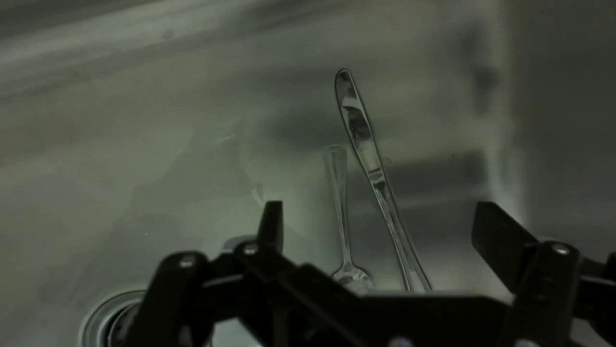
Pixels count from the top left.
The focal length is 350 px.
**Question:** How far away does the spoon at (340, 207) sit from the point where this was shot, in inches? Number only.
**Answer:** 11.9

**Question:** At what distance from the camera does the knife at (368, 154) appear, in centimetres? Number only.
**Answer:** 29.0

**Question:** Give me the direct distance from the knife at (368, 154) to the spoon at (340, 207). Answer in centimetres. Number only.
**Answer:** 5.1

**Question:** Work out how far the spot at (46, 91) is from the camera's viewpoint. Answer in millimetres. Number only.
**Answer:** 256

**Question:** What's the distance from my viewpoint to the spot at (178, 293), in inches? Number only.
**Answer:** 3.7

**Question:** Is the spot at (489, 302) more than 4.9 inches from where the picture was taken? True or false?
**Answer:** false

